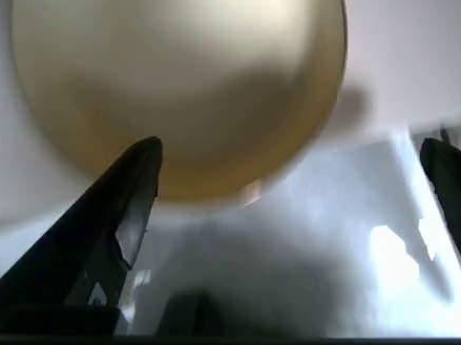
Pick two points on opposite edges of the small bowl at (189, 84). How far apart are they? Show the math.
Real size ≈ 15.8 cm
Edge pixels: (20, 84), (340, 84)
Apparent size = 340 − 20 = 320 px
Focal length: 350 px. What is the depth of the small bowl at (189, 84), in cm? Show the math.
Depth = focal length × real size ÷ apparent size = 350 × 15.8 ÷ 320 = 17.3 cm
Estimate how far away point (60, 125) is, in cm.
17.4
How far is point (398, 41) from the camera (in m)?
0.17
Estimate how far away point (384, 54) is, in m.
0.17
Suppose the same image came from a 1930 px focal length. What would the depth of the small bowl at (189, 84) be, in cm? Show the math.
Depth = focal length × real size ÷ apparent size = 1930 × 15.8 ÷ 320 = 95.3 cm
